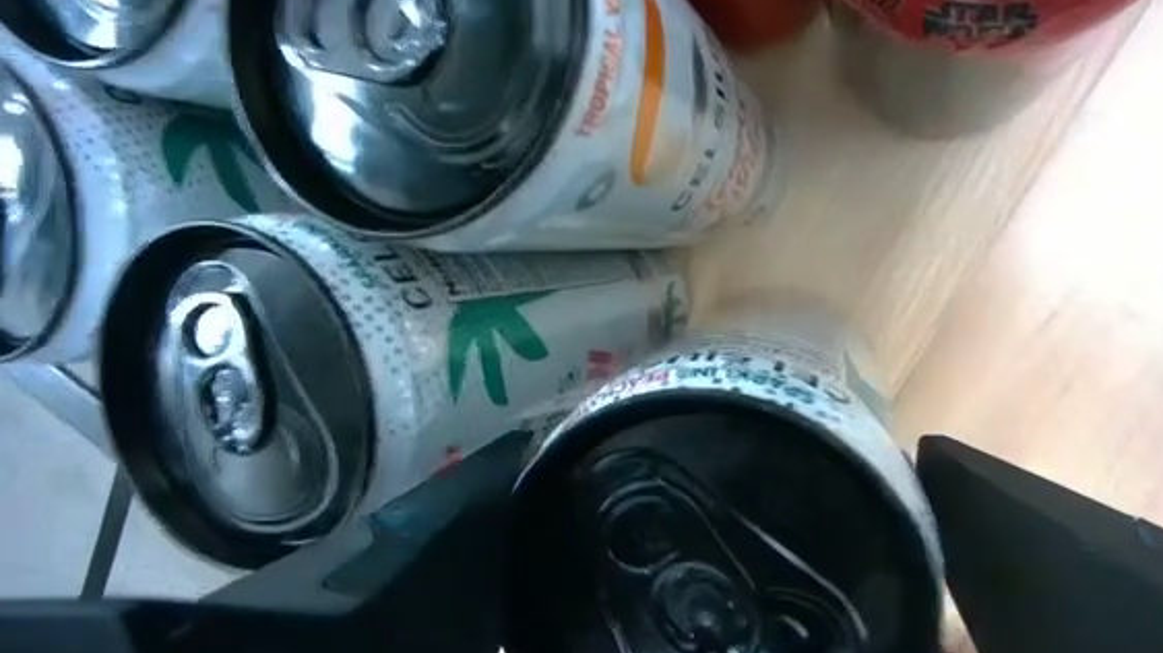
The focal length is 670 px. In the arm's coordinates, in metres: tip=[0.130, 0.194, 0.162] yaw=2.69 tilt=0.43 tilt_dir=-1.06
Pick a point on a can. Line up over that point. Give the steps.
Can: pixel (724, 567)
Spot straight below the gripper: (728, 461)
Error right in the image ≈ 0.007 m
Error up in the image ≈ -0.005 m
Image right, in the arm's axes = (cos(yaw), sin(yaw)) = (cos(2.69), sin(2.69)) = (-0.900, 0.436)
Image up, in the arm's axes = (-sin(yaw), cos(yaw)) = (-0.436, -0.900)
Move = error right * image right + error up * image up = 0.007 * (-0.900, 0.436) + (-0.005) * (-0.436, -0.900) = (-0.004, 0.008) m
Target = tip + move = (0.130, 0.194) + (-0.004, 0.008) = (0.126, 0.202) m
Length of the move = sqrt((-0.004)^2 + 0.008^2) = 0.009 m
Already lined up (within 0.02 m)? 0.009 < 0.02, so yes
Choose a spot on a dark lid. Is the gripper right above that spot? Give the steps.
Dark lid: pixel (405, 63)
Spot straight below the gripper: (728, 461)
Error right in the image ≈ -0.032 m
Error up in the image ≈ 0.055 m
Image right, in the arm's axes = (cos(yaw), sin(yaw)) = (cos(2.69), sin(2.69)) = (-0.900, 0.436)
Image up, in the arm's axes = (-sin(yaw), cos(yaw)) = (-0.436, -0.900)
Move = error right * image right + error up * image up = -0.032 * (-0.900, 0.436) + 0.055 * (-0.436, -0.900) = (0.005, -0.063) m
Target = tip + move = (0.130, 0.194) + (0.005, -0.063) = (0.135, 0.131) m
Length of the move = sqrt(0.005^2 + (-0.063)^2) = 0.063 m
Lined up (within 0.02 m)? 0.063 >= 0.02, so no
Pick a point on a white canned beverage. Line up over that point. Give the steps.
White canned beverage: pixel (488, 108)
Spot straight below the gripper: (728, 461)
Error right in the image ≈ -0.022 m
Error up in the image ≈ 0.049 m
Image right, in the arm's axes = (cos(yaw), sin(yaw)) = (cos(2.69), sin(2.69)) = (-0.900, 0.436)
Image up, in the arm's axes = (-sin(yaw), cos(yaw)) = (-0.436, -0.900)
Move = error right * image right + error up * image up = -0.022 * (-0.900, 0.436) + 0.049 * (-0.436, -0.900) = (-0.002, -0.054) m
Target = tip + move = (0.130, 0.194) + (-0.002, -0.054) = (0.128, 0.140) m
Length of the move = sqrt((-0.002)^2 + (-0.054)^2) = 0.054 m
Already lined up (within 0.02 m)? 0.054 >= 0.02, so no
